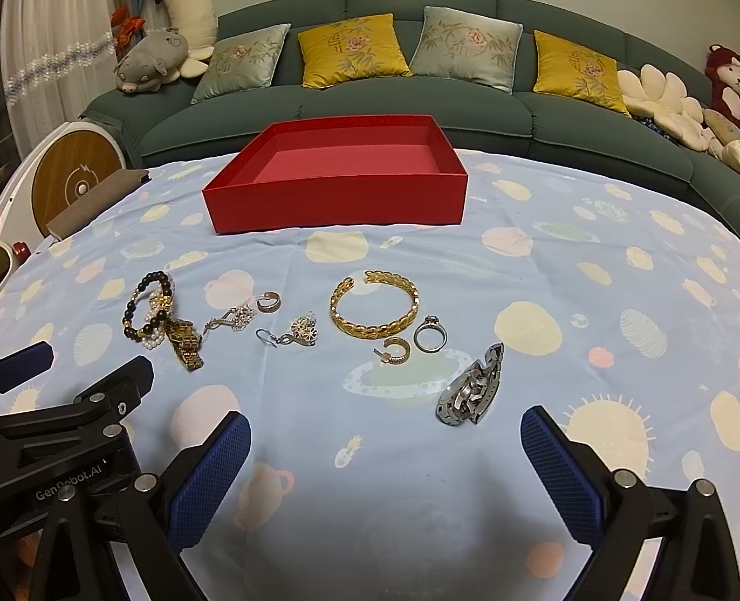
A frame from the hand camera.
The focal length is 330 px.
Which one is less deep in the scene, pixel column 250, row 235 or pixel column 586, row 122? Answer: Pixel column 250, row 235.
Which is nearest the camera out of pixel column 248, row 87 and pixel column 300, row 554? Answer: Pixel column 300, row 554.
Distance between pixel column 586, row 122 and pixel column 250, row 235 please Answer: Roughly 1.046 metres.
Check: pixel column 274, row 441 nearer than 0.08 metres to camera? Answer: No.
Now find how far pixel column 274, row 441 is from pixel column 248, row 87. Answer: Roughly 1.420 metres.
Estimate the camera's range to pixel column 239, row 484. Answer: Roughly 0.137 metres.
